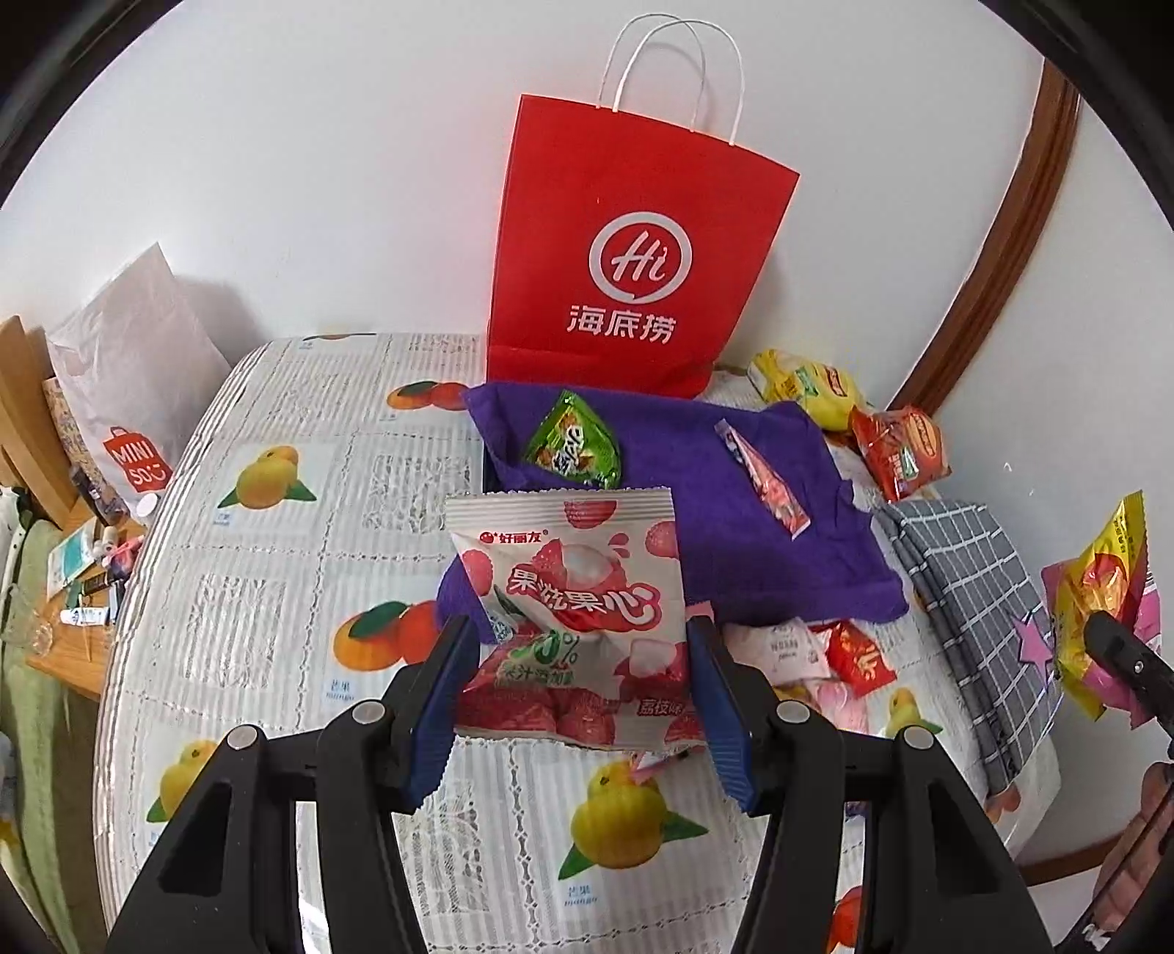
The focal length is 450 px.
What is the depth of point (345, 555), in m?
0.273
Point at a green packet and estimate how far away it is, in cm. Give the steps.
Position in the image: (572, 445)
Opposite edges: (542, 422), (619, 461)
Span in the image = sqrt((619 - 542)^2 + (461 - 422)^2) = 86 px
Real span: about 6.4 cm
Distance = focal length * real span / span in the image = 450 * 6.4 / 86 = 33.5 cm
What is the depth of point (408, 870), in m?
0.162
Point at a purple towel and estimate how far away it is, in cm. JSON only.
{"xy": [739, 561], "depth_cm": 33.6}
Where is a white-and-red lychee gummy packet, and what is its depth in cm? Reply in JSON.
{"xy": [572, 574], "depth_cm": 11.2}
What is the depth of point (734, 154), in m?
0.247
